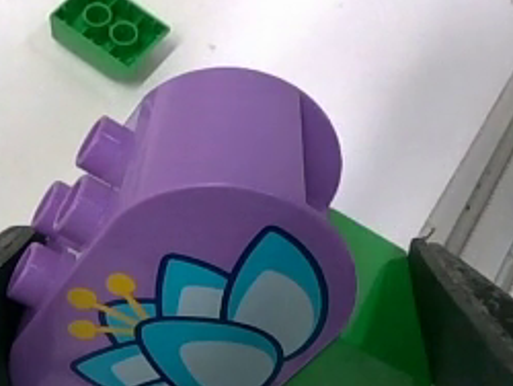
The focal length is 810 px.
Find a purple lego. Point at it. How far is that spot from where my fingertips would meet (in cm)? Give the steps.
Where the fingertips would meet: pixel (223, 257), depth ≈ 14.9 cm
Purple lego: pixel (189, 278), depth ≈ 11.1 cm
Ahead = object depth − fingertip depth = 11.1 − 14.9 = -3.8 cm
Right of the fingertips ≈ -0.3 cm
Down from the fingertips ≈ -0.1 cm
Total distance = √(ahead² + right² + down²) = √((-3.8)² + (-0.3)² + (-0.1)²) = 3.8 cm
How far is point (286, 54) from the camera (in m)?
0.414
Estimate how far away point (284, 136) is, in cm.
11.9
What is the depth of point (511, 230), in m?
0.400
